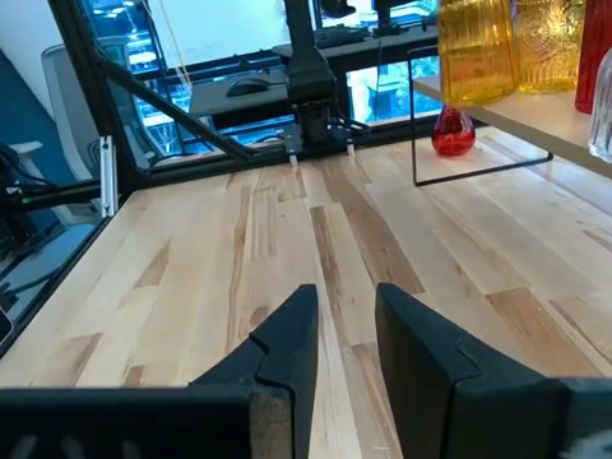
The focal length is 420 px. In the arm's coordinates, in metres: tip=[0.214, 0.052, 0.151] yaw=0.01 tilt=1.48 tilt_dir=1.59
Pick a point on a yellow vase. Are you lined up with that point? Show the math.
Yellow vase: pixel (476, 36)
Going straight down, the gripper lands: below the picture
Gap right in the picture ≈ 0.138 m
Gap up in the picture ≈ 0.288 m
Picture right, in the arm's axes = (cos(yaw), sin(yaw)) = (cos(0.01), sin(0.01)) = (1.000, 0.010)
Picture up, in the arm's axes = (-sin(yaw), cos(yaw)) = (-0.010, 1.000)
Move = gap right * picture right + gap up * picture up = 0.138 * (1.000, 0.010) + 0.288 * (-0.010, 1.000) = (0.135, 0.289) m
Target = tip + move = (0.214, 0.052) + (0.135, 0.289) = (0.349, 0.341) m
Length of the move = sqrt(0.135^2 + 0.289^2) = 0.319 m
Lined up (within 0.02 m)? 0.319 >= 0.02, so no
